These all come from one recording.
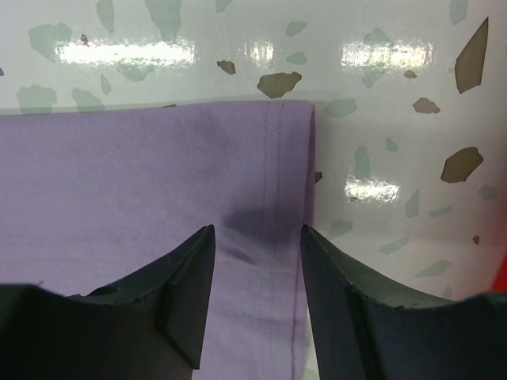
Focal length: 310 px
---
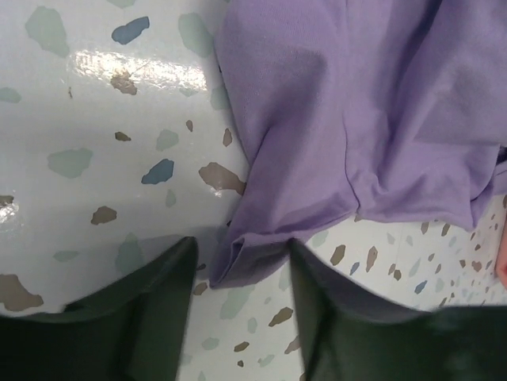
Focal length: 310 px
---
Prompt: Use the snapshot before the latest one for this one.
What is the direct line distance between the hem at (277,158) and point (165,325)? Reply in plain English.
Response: It's about 0.097 m.

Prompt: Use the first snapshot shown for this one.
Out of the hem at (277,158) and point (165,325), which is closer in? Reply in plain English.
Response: The nearer one is point (165,325).

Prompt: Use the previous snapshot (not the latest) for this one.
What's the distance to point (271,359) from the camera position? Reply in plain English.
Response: The depth is 0.207 m.

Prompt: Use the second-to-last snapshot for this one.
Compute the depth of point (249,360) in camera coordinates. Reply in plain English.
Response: The camera is 0.210 m from point (249,360).

